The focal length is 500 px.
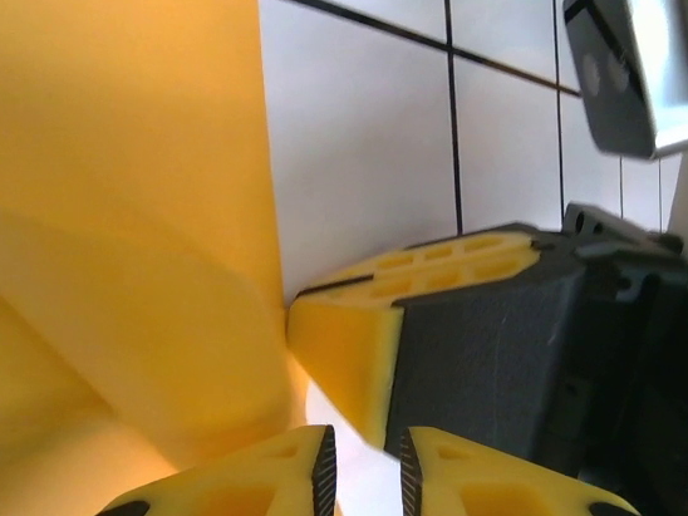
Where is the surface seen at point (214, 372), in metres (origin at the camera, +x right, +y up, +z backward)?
(-0.031, -0.028, -0.120)

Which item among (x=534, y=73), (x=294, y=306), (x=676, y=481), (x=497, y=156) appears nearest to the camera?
(x=676, y=481)

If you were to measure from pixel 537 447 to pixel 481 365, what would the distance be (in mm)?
26

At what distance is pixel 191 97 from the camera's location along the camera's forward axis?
0.382ft

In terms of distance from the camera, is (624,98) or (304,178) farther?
(304,178)

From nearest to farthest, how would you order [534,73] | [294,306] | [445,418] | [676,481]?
[676,481]
[445,418]
[294,306]
[534,73]

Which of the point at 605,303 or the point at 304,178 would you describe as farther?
the point at 304,178

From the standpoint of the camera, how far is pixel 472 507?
2.71 inches

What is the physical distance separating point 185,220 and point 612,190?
0.29 metres

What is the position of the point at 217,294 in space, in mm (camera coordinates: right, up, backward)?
(-30, -9, -121)

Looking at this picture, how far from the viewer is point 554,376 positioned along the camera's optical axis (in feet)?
0.34

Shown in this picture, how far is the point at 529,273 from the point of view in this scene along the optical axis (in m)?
0.10

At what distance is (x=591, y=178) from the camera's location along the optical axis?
0.953ft

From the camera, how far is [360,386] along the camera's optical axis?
11.1cm

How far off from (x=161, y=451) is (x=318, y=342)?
43mm

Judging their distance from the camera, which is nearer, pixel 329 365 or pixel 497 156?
pixel 329 365

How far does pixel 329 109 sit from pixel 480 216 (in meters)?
0.09

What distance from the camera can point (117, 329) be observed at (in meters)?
0.10

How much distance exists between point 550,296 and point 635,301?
0.02m

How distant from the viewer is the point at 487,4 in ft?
0.68

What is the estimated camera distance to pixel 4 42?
0.302 feet

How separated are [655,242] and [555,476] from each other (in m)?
0.08

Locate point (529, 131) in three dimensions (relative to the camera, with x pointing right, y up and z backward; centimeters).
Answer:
(8.8, 6.0, -23.4)
